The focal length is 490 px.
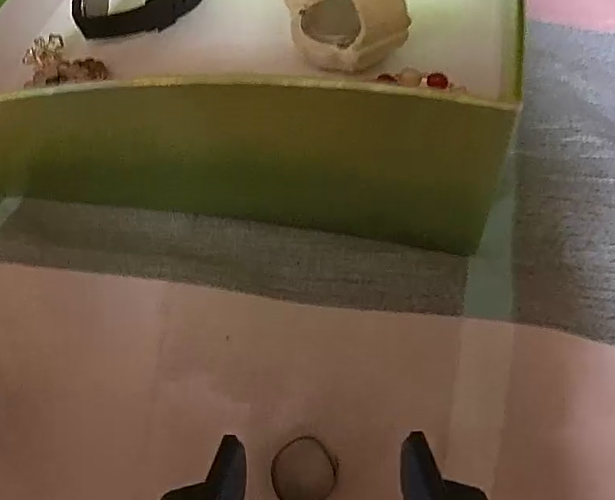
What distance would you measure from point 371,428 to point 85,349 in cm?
10.5

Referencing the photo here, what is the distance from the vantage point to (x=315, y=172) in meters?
0.130

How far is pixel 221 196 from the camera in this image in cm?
15.6

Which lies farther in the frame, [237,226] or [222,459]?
[237,226]

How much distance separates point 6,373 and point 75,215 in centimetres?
7.1

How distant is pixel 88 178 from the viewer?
0.165 metres

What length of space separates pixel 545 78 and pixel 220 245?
14.6cm

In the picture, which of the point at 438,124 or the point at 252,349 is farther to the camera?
the point at 252,349

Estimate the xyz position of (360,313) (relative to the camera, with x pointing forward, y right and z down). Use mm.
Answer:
(149, 16, 19)

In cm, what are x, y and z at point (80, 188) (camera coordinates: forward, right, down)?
(17.7, -8.9, -2.6)

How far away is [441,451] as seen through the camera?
127 mm

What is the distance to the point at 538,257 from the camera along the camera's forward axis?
14.5 cm

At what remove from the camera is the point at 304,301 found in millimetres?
154

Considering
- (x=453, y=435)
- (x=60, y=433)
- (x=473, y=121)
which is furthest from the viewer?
(x=60, y=433)

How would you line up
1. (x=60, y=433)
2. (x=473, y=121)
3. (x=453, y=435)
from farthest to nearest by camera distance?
(x=60, y=433) > (x=453, y=435) > (x=473, y=121)

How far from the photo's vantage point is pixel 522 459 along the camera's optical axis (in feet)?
0.399

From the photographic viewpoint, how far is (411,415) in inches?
5.24

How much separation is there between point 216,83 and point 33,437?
141 mm

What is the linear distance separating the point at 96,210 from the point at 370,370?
126 mm

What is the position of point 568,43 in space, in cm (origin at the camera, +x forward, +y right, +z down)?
(18.4, 11.5, -9.7)

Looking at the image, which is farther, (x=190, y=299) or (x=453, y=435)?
(x=190, y=299)

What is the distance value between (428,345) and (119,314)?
106 mm

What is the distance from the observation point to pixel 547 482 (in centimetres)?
11.7
